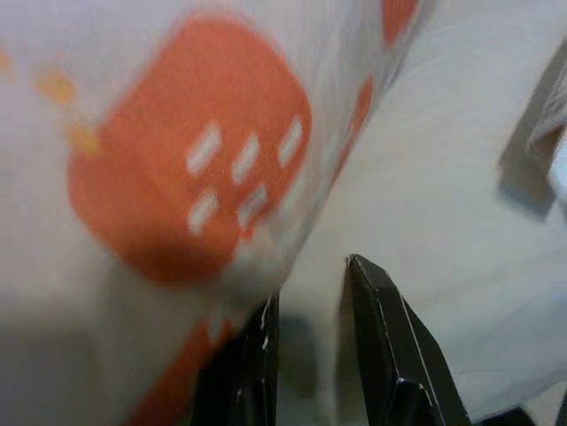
Say how far the pillow at pixel (186,177) is from the point at (487,165). In inches, please. Answer in JSON.
Answer:
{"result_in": 4.0}
Depth to the point at (501,231), please. In inches, please. Answer in JSON.
Answer:
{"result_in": 4.5}
Camera distance of the pillow at pixel (186,177), in inches? Answer in JSON.
Answer:
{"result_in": 2.4}
Please identify which of the point at (265,47) and the point at (481,306) is nearest the camera. Answer in JSON.
Answer:
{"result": "point at (265,47)"}
What's the depth of the point at (246,86) in this frame, in inches? Answer in JSON.
Answer:
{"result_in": 2.2}
how far is the point at (524,316) from the point at (481,306) in real life
In inches, please. Answer in JSON.
Answer:
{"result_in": 0.7}
